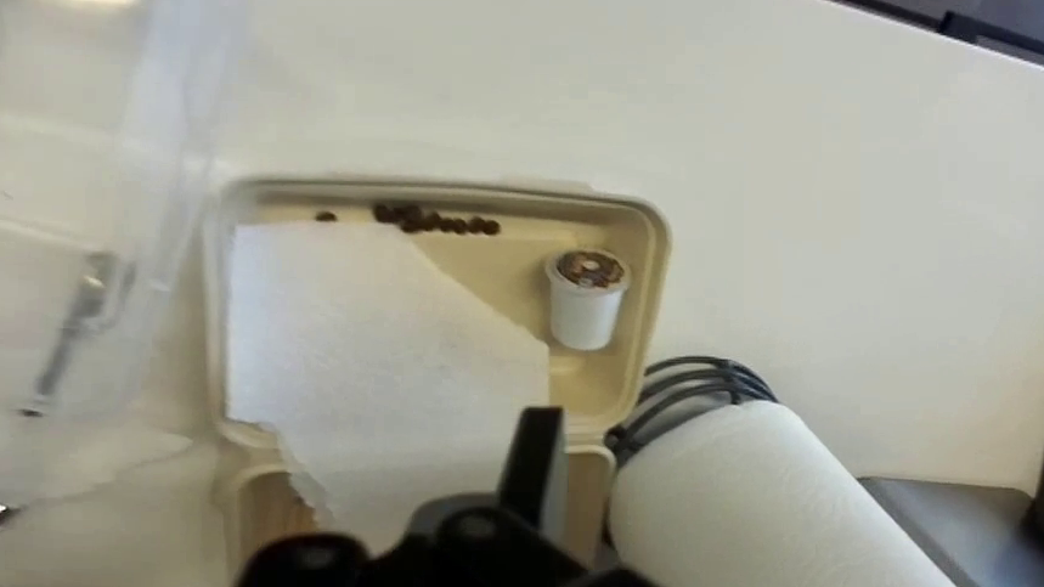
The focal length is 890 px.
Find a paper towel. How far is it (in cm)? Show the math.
Position in the image: (387, 372)
Opposite edges: (287, 457), (436, 267)
Size in the image = √((436 - 287)² + (457 - 267)²) = 241 px
True size ≈ 13.5 cm
Depth = focal length × true size / size in the image = 890 × 13.5 / 241 = 49.9 cm
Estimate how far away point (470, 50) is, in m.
0.470
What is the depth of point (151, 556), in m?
0.525
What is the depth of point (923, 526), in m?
0.705
